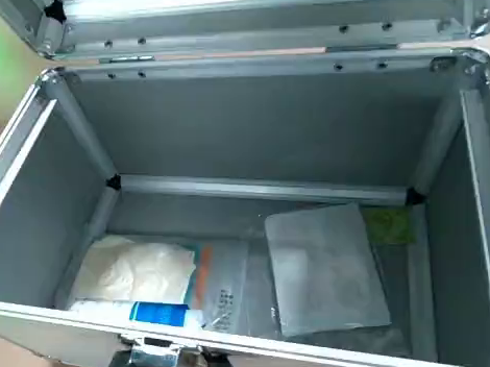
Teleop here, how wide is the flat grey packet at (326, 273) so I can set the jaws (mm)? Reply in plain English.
Looks like 65 mm.
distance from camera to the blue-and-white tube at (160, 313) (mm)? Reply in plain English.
Roughly 246 mm from the viewpoint.
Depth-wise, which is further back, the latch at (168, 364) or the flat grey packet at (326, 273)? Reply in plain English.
The flat grey packet is the more distant one.
